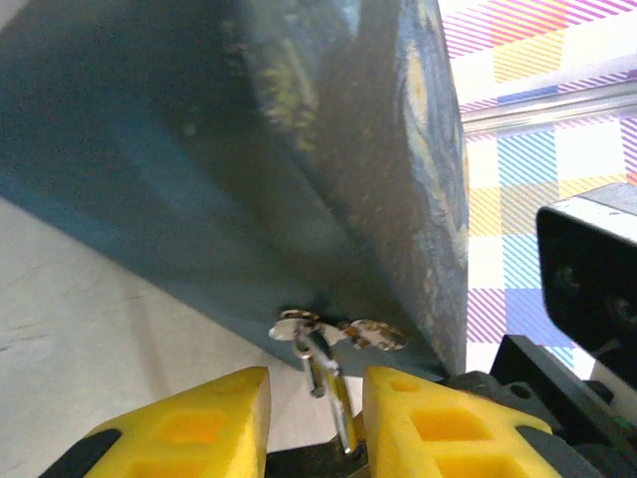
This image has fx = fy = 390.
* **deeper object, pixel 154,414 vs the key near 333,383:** key near 333,383
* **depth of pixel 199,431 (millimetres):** 72
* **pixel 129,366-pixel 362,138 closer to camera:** pixel 362,138
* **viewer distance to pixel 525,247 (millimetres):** 627
